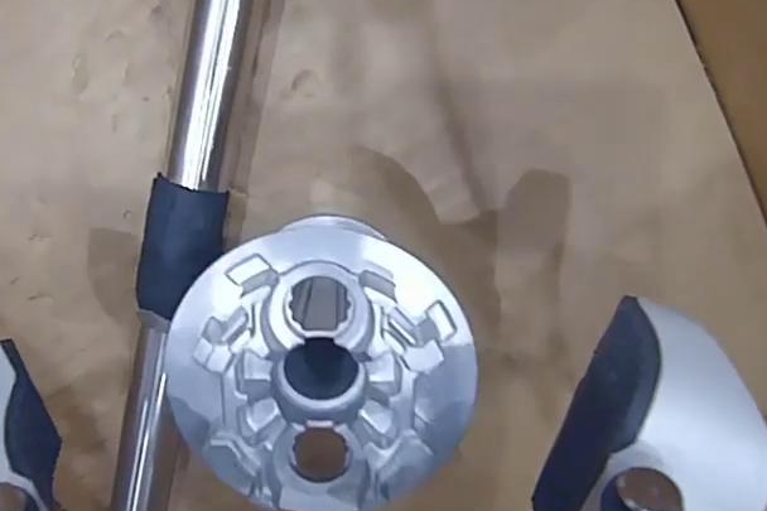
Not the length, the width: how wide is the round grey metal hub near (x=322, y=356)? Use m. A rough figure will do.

About 0.06 m.

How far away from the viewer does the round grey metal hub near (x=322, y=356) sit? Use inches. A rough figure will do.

It's about 5 in away.

